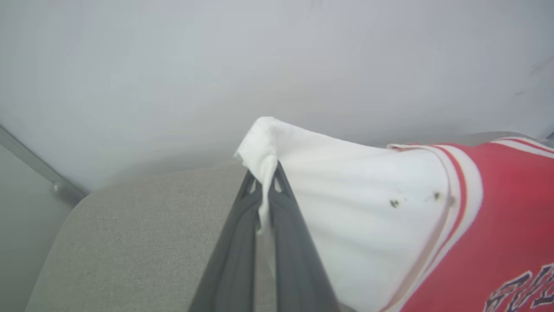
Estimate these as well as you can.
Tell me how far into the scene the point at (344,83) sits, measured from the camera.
47.2cm

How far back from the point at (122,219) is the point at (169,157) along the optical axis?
24.7cm

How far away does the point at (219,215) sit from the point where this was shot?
34.6cm

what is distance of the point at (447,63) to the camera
45.9cm

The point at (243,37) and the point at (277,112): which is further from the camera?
the point at (277,112)

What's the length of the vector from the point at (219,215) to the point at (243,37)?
31.5cm

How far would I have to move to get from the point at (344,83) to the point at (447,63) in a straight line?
23.5cm

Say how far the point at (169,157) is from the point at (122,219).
26.7cm

